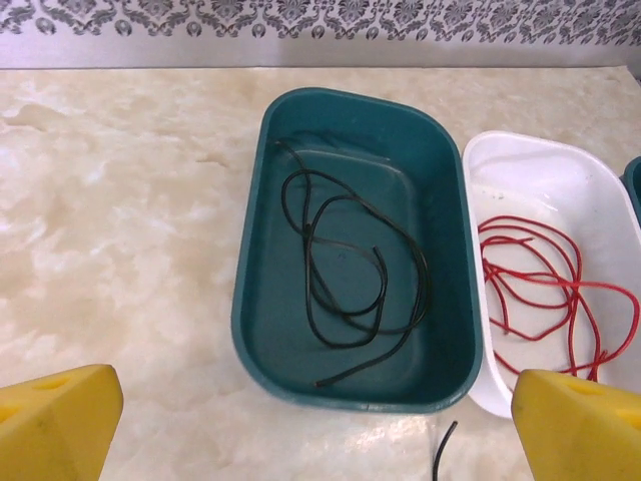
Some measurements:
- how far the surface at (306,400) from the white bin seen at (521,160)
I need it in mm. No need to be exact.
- 304 mm
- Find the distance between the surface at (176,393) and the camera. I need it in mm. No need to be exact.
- 269 mm
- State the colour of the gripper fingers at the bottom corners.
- The gripper fingers are yellow.
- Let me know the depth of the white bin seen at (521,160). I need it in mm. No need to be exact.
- 374 mm
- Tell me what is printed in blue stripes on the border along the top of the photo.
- No blue stripes; it's a grey ornate pattern.
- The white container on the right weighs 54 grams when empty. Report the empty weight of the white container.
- The white container weighs 54 grams when empty.
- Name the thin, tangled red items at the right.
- Red wires or cords.
